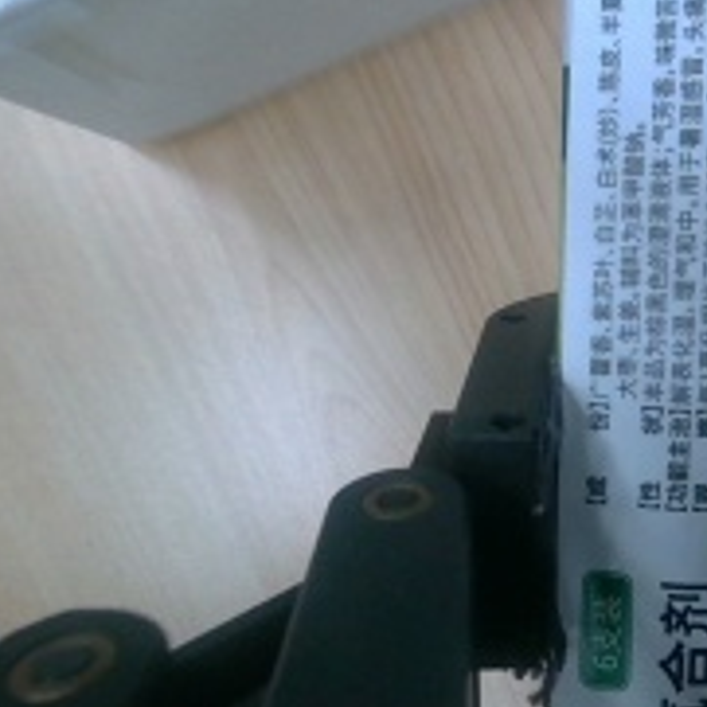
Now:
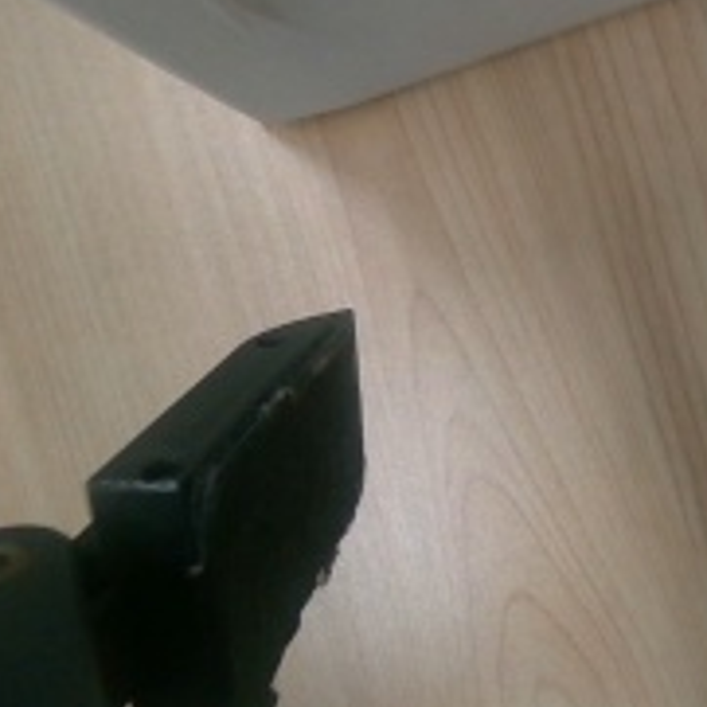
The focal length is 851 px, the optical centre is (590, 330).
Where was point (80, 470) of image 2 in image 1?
[18, 430]
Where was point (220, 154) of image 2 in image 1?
[98, 171]
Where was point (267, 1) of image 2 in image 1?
[128, 69]
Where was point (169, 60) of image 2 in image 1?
[58, 113]
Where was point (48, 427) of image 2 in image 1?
out of view
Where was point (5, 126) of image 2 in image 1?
out of view
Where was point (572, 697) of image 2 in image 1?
hidden
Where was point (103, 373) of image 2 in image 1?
[26, 353]
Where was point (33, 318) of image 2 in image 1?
out of view
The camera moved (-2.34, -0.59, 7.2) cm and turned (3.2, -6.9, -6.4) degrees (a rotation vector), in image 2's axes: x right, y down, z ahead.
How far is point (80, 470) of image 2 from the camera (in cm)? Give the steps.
Match in image 1: (18, 430)
Lens distortion: small
Without the rotation = (18, 430) rotated by (-3.2, 6.9, 6.4) degrees = (144, 415)
Disparity in x = 144 - 80 = 64 px
Pixels from centre = 144 - 590 = -446 px
Depth = (focal length * move right - pixels from centre * move ahead) / disparity = (851 * (-2.34) - (-446) * 7.2) / 64 = (-1991.34 - (-3211.2)) / 64 = 1219.86 / 64 = 19.1 cm
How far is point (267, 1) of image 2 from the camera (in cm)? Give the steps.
Match in image 1: (128, 69)
Lens distortion: small
Without the rotation = (128, 69) rotated by (-3.2, 6.9, 6.4) degrees = (286, 92)
Disparity in y = 92 - 1 = 91 px
Pixels from centre = 92 - 330 = -238 px
Depth = (focal length * move down - pixels from centre * move ahead) / disparity = (851 * (-0.59) - (-238) * 7.2) / 91 = (-502.09 - (-1713.6)) / 91 = 1211.51 / 91 = 13.3 cm
